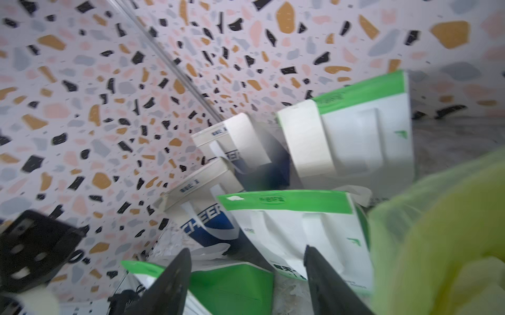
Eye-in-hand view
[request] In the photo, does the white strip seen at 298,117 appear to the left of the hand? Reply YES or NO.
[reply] NO
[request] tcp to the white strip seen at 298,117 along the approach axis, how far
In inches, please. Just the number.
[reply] 10.3
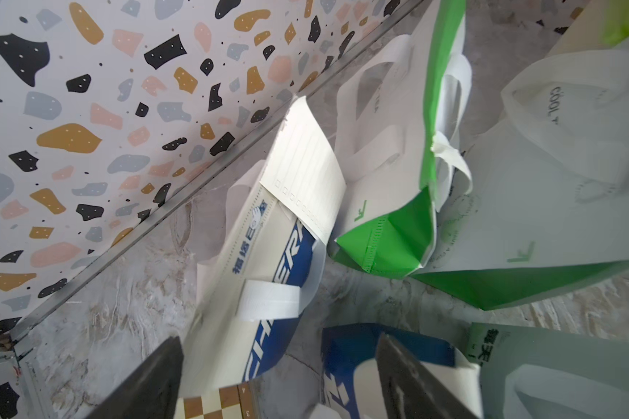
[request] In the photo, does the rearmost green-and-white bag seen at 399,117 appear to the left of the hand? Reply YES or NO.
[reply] NO
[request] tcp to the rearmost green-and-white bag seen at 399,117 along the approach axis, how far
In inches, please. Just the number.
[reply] 6.3
